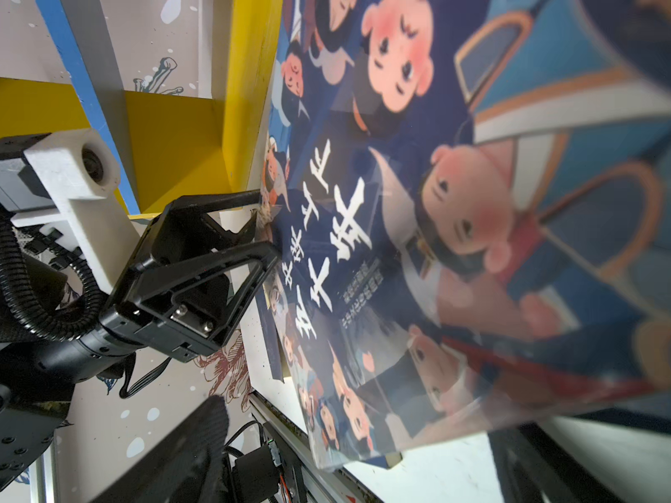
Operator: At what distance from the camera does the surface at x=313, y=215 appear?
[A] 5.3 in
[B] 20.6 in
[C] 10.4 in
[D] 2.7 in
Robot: A
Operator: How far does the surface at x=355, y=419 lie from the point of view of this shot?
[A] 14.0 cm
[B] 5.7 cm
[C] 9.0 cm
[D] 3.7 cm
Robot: A
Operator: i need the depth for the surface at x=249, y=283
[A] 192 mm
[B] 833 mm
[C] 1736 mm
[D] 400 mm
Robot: A
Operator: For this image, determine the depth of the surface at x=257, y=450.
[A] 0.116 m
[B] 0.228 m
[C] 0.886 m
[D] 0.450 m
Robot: D
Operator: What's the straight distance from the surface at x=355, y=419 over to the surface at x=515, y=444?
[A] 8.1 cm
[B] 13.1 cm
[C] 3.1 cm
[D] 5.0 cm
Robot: A
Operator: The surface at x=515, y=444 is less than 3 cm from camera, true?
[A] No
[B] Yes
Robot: A
